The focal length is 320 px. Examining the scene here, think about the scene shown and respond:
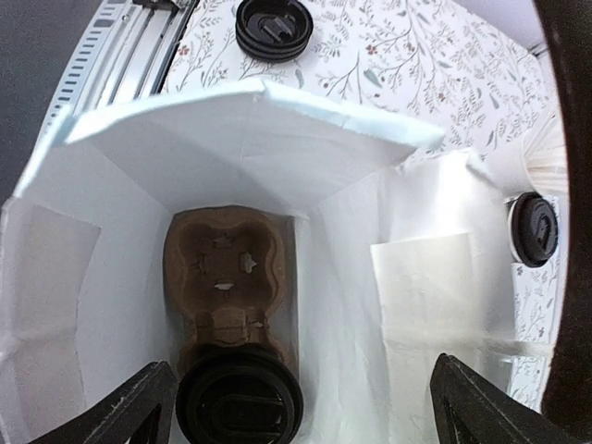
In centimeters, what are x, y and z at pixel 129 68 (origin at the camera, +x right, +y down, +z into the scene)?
(-19.8, -17.8, 30.6)

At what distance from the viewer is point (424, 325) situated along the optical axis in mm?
106

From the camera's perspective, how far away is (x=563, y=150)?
0.29 meters

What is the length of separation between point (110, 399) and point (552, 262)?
25.70 inches

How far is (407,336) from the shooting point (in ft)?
0.37

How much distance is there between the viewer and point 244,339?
10.37 inches

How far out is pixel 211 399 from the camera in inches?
6.90

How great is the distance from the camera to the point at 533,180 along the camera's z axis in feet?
1.06

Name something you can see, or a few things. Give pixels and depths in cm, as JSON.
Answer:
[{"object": "takeout coffee", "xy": [239, 405], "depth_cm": 17.7}, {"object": "brown cardboard cup carrier", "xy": [227, 268], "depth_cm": 28.0}]

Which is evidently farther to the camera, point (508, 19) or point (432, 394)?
point (508, 19)

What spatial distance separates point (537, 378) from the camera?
16.50 inches

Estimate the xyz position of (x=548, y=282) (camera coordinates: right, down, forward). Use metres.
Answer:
(0.458, 0.115, 0.442)

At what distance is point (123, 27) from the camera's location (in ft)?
1.01

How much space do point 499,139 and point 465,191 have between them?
1.513 ft

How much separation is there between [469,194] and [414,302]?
0.04 metres

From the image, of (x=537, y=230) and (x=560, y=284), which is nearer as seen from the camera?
(x=537, y=230)

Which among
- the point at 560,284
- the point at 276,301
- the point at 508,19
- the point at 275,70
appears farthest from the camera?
the point at 508,19

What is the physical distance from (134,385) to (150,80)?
34.0 cm
